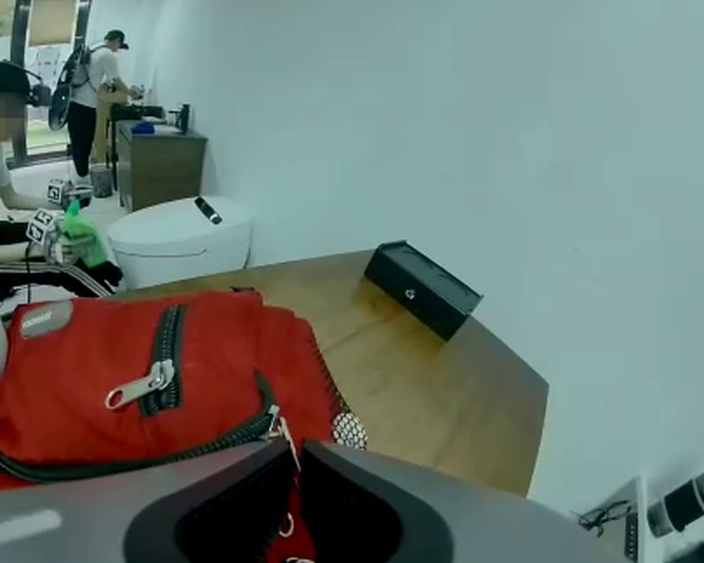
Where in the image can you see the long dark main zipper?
(91, 463)

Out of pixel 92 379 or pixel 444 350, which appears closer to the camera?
pixel 92 379

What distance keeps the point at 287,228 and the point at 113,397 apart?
3.325ft

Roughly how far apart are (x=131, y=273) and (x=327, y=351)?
1.011m

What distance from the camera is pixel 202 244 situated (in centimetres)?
98.4

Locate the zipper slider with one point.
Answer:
[275, 431]

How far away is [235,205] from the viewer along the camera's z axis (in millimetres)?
1212

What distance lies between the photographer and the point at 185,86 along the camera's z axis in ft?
4.977

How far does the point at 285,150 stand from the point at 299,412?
42.08 inches

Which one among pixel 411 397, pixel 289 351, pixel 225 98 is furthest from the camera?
pixel 225 98

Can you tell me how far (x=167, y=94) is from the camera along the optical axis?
1.767 m

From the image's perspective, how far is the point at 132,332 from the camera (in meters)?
0.137

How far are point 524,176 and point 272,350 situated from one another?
2.138 feet

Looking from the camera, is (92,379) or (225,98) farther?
(225,98)

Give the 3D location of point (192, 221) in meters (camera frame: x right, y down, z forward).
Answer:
(-0.683, -0.282, 1.012)

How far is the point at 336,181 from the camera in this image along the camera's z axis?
87.6cm

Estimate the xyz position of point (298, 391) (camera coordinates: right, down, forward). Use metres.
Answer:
(-0.035, 0.075, 0.165)

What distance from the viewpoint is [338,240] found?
0.914 metres

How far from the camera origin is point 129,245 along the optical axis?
789 millimetres
